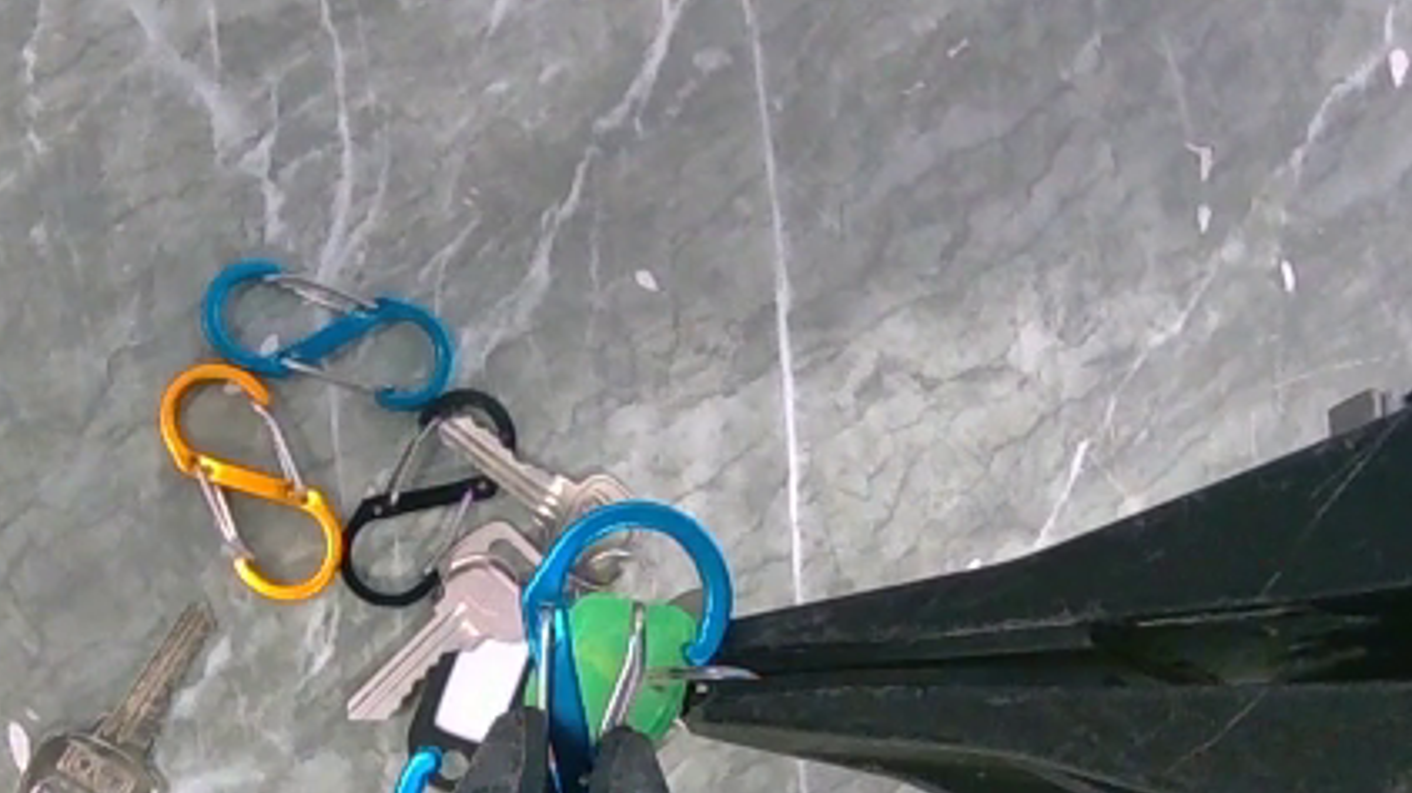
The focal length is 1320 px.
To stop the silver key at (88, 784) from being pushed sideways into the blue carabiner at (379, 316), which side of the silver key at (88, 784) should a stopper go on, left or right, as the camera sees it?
Right

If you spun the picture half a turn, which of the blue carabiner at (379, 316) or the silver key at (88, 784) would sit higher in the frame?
The silver key

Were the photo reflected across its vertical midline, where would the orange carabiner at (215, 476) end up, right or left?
Right

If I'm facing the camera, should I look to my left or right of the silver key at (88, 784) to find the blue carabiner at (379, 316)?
Left

